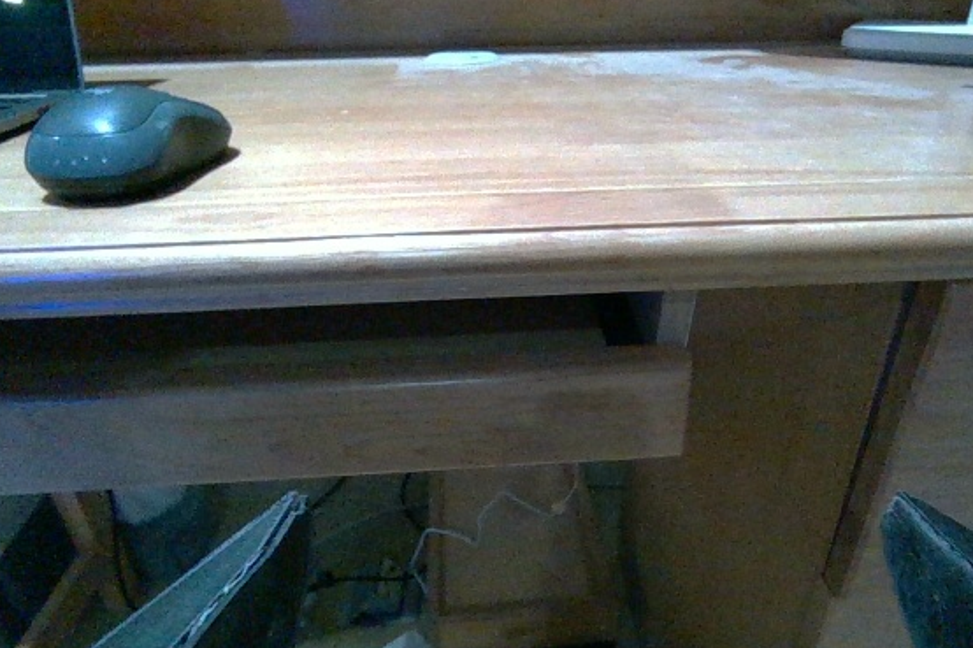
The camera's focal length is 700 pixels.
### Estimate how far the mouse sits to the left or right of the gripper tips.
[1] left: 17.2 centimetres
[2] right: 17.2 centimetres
[1] left: 17.2 centimetres

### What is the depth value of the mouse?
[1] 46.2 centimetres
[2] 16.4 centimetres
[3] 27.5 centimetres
[3] 27.5 centimetres

